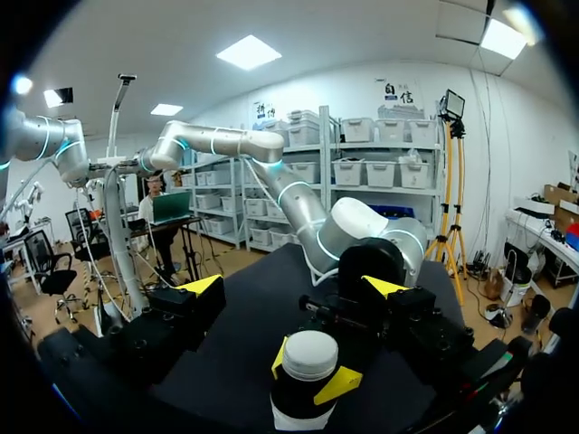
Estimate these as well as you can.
Operator: distance from camera to the cap at <309, 353>, in m? Round it.
Robot: 0.1 m, roughly.
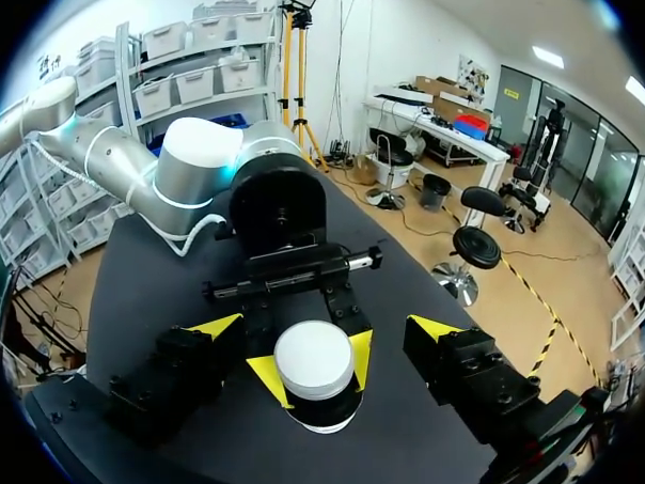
Operator: distance from camera to the cap at <313, 360>, in m? Round it.
Robot: 0.1 m, roughly.
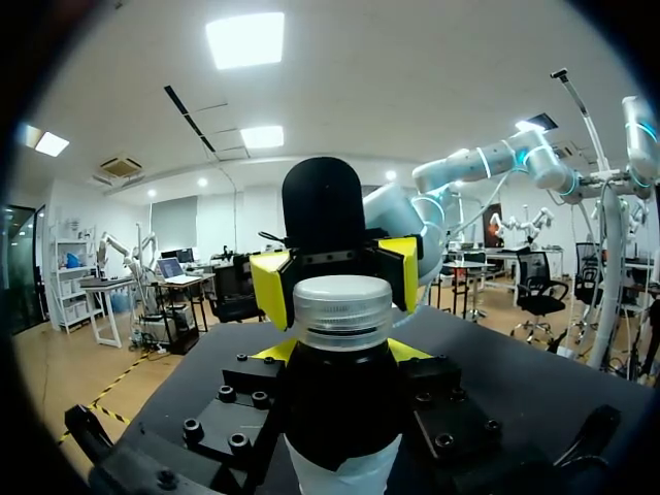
Operator: distance from camera to the spot at pixel <161, 309>, in m? Round it.
Robot: 2.0 m, roughly.
